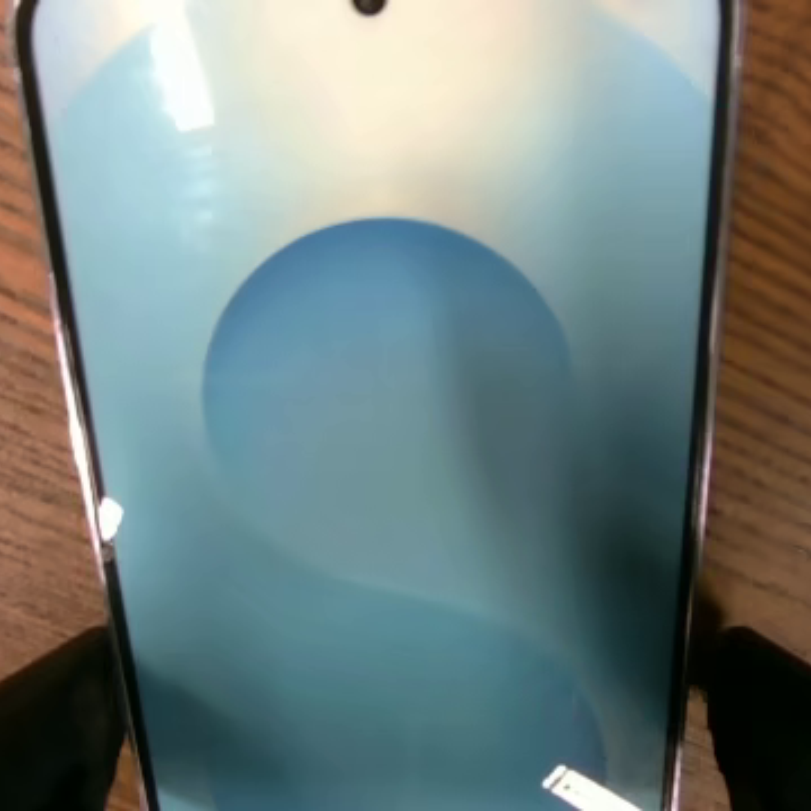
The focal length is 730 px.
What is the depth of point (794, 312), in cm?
8.6
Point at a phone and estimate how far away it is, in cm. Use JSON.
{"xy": [379, 192], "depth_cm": 7.9}
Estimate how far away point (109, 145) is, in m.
0.08
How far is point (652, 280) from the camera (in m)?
0.08
